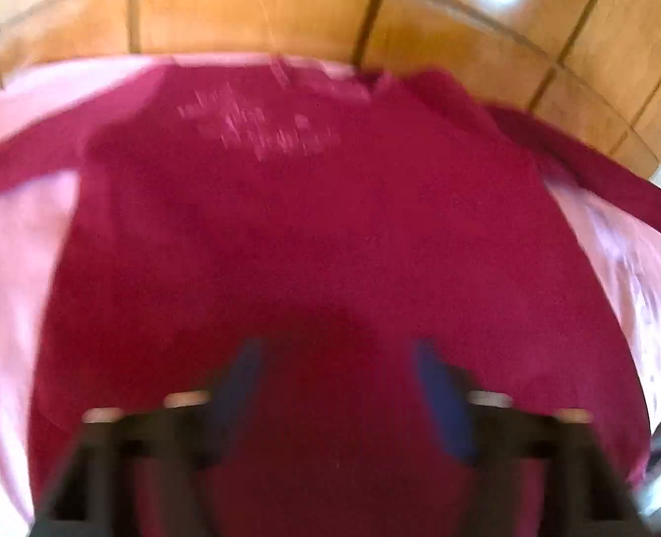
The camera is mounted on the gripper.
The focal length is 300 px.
Q1. Kindly provide the distance between point 497,337 and point 182,273. I need it in centimetres.
A1. 17.3

Q2. Point 219,393 is it farther from camera than point 312,322?
A2. No.

Q3. So how far away from us is point 333,182 in this picture (centimetres)?
A3. 18.9

Q4. Next, the distance between point 219,393 and point 312,322. I need it in centimetres.
A4. 6.1

Q5. Does point 182,273 fall at a range of less than 7 cm from the camera?
A5. No.

Q6. How far from the camera would you say point 279,213 is (centimetres)?
A6. 16.9

Q7. From where the camera stands, is point 125,373 or point 497,337 closer?
A7. point 125,373

